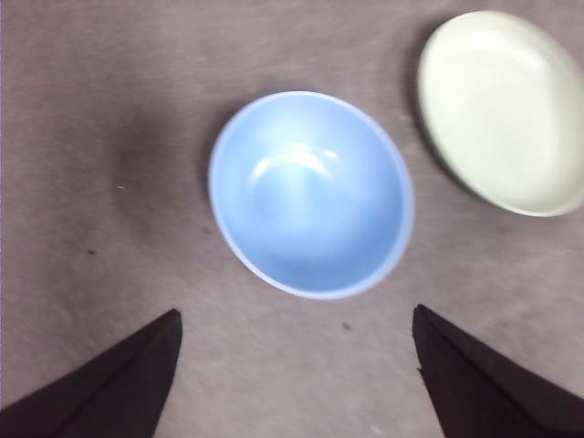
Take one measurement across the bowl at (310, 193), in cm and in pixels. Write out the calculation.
Physical size: about 13.6 cm
Edge pixels: (311, 92), (311, 298)
Size in the image = 298 - 92 = 206 px
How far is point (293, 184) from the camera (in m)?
0.31
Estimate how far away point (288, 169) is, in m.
0.31
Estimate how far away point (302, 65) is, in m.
0.35
